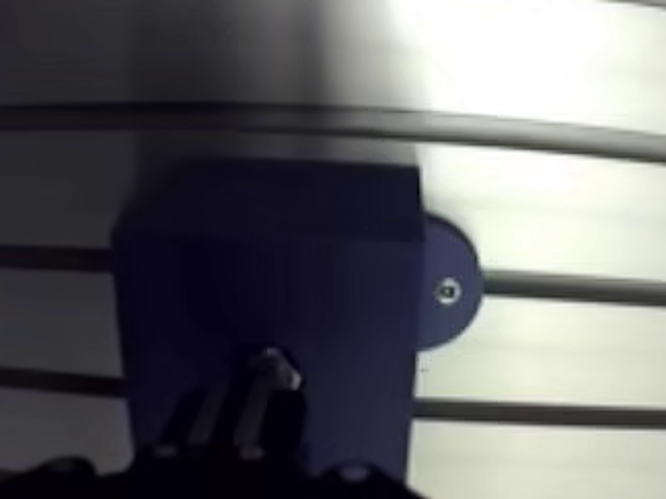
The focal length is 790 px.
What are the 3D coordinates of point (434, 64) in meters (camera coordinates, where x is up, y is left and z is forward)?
(0.055, -0.030, 0.229)

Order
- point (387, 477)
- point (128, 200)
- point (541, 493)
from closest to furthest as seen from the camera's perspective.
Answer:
point (387, 477) < point (128, 200) < point (541, 493)

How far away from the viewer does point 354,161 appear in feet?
0.793

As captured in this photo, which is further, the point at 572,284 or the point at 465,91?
the point at 572,284

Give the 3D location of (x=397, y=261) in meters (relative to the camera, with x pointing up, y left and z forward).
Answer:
(-0.003, -0.015, 0.179)

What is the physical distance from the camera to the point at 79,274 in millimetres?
264

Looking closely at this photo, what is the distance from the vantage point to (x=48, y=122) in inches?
9.87

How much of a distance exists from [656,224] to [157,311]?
0.158m

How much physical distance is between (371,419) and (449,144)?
91 mm

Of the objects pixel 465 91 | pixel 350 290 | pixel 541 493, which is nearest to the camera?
pixel 350 290

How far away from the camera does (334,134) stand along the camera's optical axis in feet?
0.792

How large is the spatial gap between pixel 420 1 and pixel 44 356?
7.13 inches

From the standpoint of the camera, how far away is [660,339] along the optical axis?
0.839ft

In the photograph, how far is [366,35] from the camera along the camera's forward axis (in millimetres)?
228

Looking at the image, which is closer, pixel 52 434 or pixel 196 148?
pixel 196 148

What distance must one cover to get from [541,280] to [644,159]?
5.4 cm

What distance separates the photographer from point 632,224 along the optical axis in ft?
0.794

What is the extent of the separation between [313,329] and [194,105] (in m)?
0.096

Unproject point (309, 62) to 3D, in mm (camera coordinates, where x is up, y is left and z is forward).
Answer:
(56, 7, 232)

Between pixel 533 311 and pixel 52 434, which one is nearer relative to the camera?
pixel 533 311

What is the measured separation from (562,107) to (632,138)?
0.029m

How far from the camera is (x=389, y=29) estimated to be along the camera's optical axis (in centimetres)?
22.7

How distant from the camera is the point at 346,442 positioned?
19.7 centimetres
